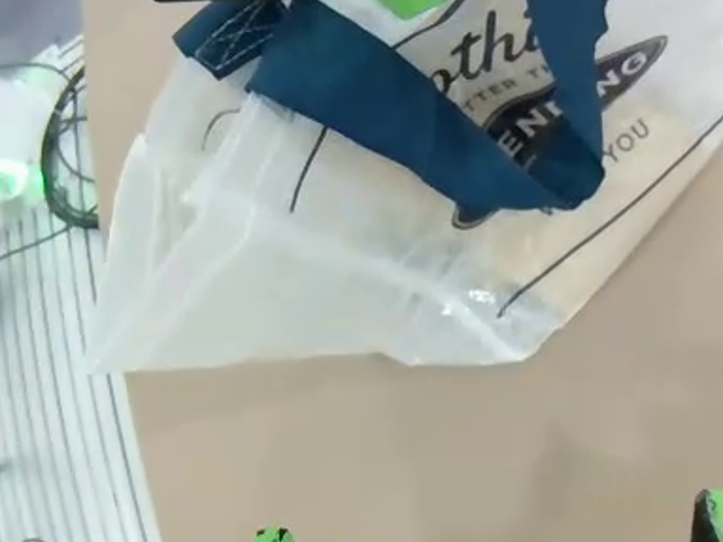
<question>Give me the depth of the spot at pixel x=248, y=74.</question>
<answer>~10.3 inches</answer>
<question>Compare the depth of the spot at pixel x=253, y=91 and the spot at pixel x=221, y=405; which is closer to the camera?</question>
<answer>The spot at pixel x=253, y=91</answer>
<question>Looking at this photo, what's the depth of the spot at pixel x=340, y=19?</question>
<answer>~9.1 inches</answer>
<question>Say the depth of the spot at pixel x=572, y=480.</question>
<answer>~16.0 inches</answer>
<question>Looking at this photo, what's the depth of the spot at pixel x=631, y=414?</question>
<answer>~15.8 inches</answer>
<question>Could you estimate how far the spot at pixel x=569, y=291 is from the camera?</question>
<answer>~16.7 inches</answer>
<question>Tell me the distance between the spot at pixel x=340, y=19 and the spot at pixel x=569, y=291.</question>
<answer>~10.2 inches</answer>
